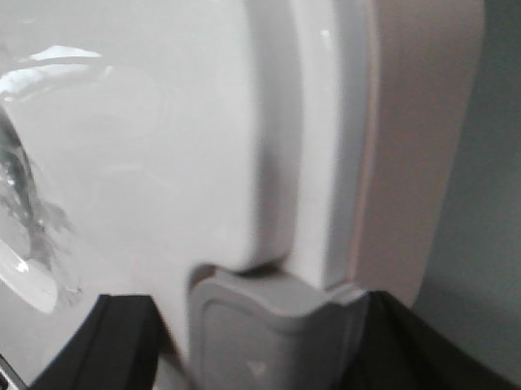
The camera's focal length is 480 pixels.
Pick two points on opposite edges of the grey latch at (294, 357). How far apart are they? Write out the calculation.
Real size ≈ 3.5 cm
Endpoints: (191, 357), (352, 357)
Apparent size = 352 - 191 = 161 px
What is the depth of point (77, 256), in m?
0.148
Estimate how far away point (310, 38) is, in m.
0.073
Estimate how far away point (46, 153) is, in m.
0.130
